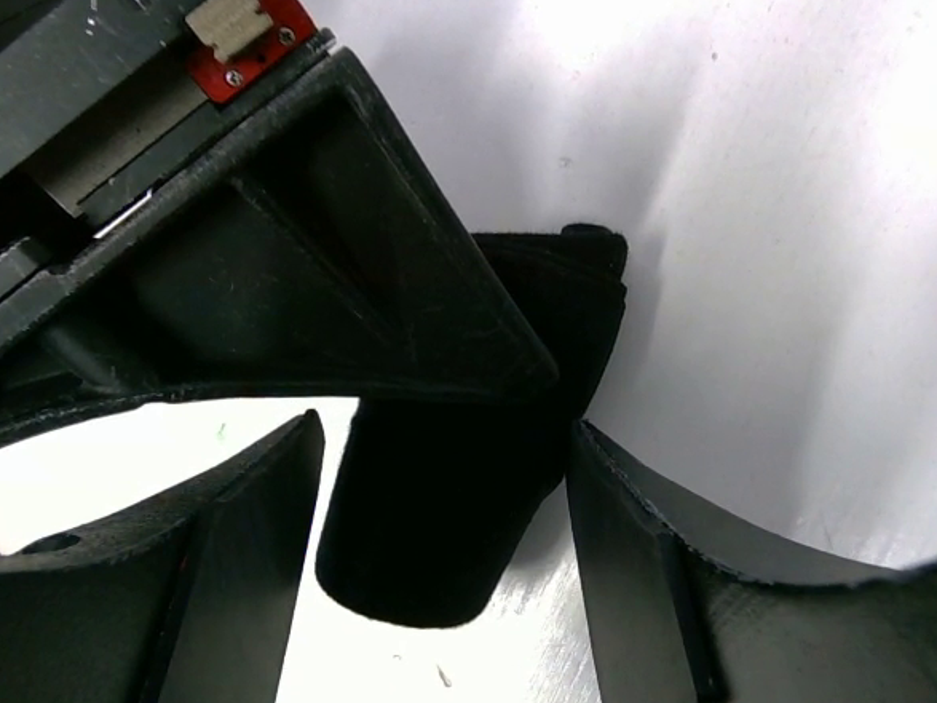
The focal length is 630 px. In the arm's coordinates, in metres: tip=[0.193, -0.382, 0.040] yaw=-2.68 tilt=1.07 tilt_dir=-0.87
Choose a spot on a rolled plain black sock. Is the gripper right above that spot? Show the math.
Rolled plain black sock: at (439, 521)
Spot straight below the gripper: (442, 431)
Gap right in the picture: about 0.002 m
Gap up in the picture: about -0.020 m
Picture right, in the arm's axes = (cos(yaw), sin(yaw)) = (cos(-2.68), sin(-2.68)) = (-0.895, -0.445)
Picture up, in the arm's axes = (-sin(yaw), cos(yaw)) = (0.445, -0.895)
Move = gap right * picture right + gap up * picture up = 0.002 * (-0.895, -0.445) + (-0.020) * (0.445, -0.895) = (-0.011, 0.017) m
New position = tip + move = (0.193, -0.382) + (-0.011, 0.017) = (0.182, -0.365) m
Distance to move = sqrt((-0.011)^2 + 0.017^2) = 0.02025 m
Lined up (within 0.02 m)? 0.02025 >= 0.02, so no
